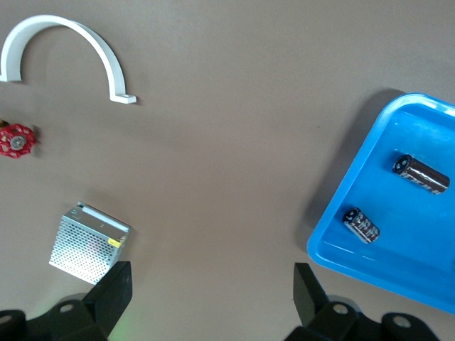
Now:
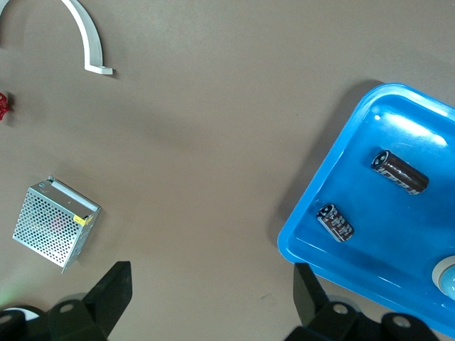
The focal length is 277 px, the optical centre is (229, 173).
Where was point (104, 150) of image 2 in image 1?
[131, 173]
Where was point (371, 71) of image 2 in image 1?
[388, 81]
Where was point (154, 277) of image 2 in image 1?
[187, 288]
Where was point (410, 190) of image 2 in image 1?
[432, 190]
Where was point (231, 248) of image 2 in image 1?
[260, 255]
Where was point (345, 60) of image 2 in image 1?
[362, 72]
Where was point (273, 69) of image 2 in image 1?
[293, 86]
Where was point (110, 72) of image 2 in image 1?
[134, 100]
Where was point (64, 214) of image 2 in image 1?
[98, 238]
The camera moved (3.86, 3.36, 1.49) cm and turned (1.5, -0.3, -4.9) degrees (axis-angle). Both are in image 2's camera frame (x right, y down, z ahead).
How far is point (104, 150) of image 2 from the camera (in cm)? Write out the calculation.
Same point in image 1: (131, 173)
Lens distortion: small
Without the rotation = (131, 173) rotated by (-1.5, 0.3, 4.9) degrees = (133, 172)
Parallax in x = 133 − 104 = 29 px
Pixels from centre = 133 − 229 = -96 px
Depth = (focal length × move right − pixels from centre × move ahead) / parallax = (277 × 3.86 − (-96) × 1.49) / 29 = (1069.22 − (-143.04)) / 29 = 1212.26 / 29 = 41.8 cm
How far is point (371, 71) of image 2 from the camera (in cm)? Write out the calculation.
Same point in image 1: (388, 81)
Lens distortion: small
Without the rotation = (388, 81) rotated by (-1.5, 0.3, 4.9) degrees = (396, 103)
Parallax in y = 103 − 71 = 32 px
Pixels from centre = 103 − 173 = -70 px
Depth = (focal length × move down − pixels from centre × move ahead) / parallax = (277 × 3.36 − (-70) × 1.49) / 32 = (930.72 − (-104.3)) / 32 = 1035.02 / 32 = 32.3 cm
